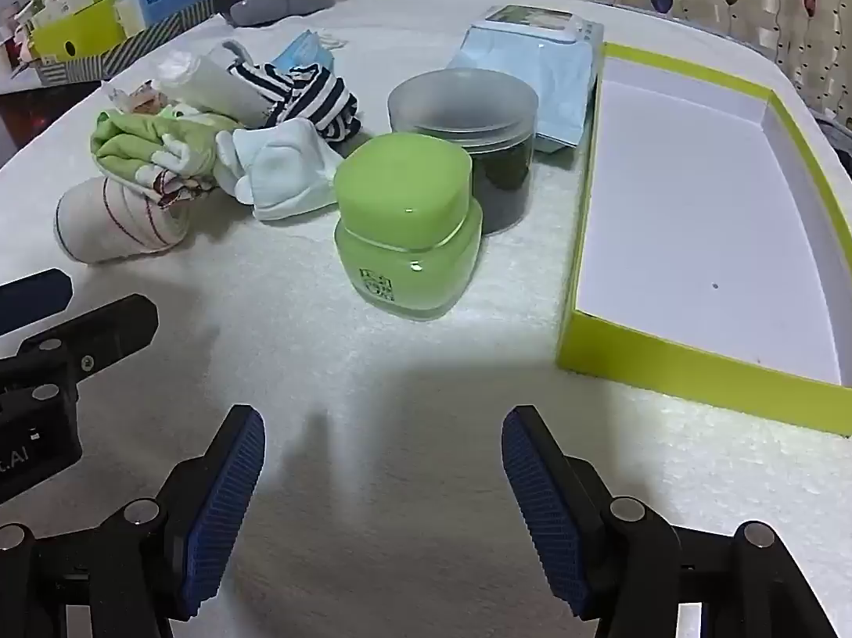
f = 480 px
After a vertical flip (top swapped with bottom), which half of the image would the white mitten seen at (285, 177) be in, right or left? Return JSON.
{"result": "left"}

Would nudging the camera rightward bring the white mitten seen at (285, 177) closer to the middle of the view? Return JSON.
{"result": "no"}

